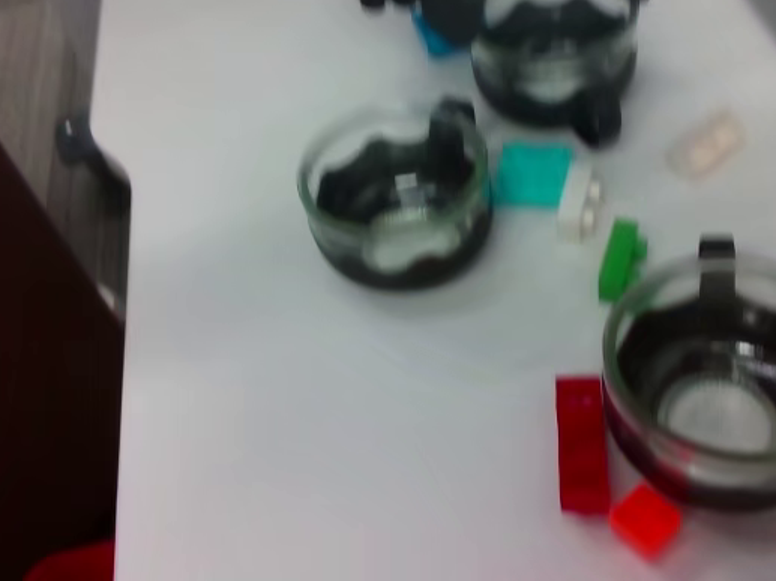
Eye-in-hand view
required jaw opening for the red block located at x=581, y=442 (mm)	15
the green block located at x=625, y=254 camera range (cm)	35.2
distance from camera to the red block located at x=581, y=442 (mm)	305
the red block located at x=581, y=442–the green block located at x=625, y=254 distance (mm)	81
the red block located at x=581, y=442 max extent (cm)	4.6
